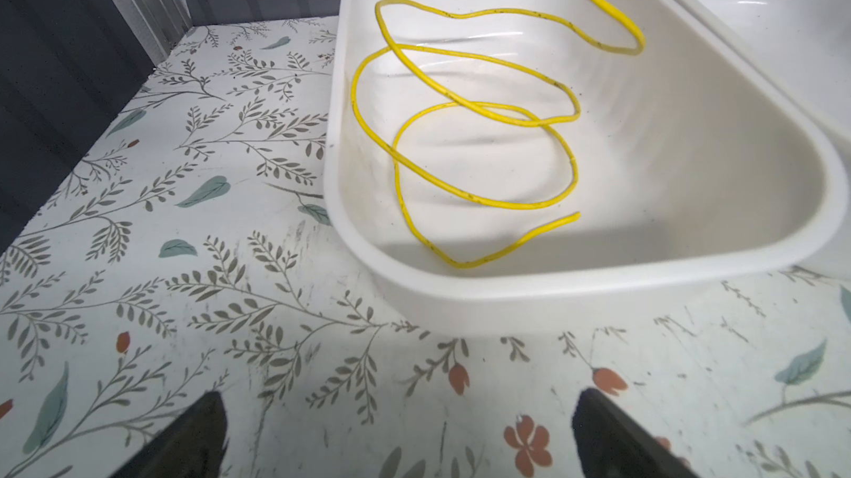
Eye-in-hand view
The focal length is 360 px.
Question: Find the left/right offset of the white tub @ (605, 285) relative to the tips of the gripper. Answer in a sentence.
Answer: To be in line with the white tub @ (605, 285), the fingertips should slide 54 mm to the right.

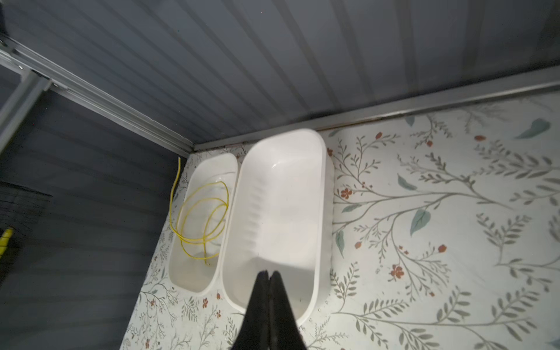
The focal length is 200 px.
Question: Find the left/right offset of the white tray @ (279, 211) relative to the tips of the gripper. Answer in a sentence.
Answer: To be in line with the white tray @ (279, 211), the fingertips should slide 20 mm to the right.

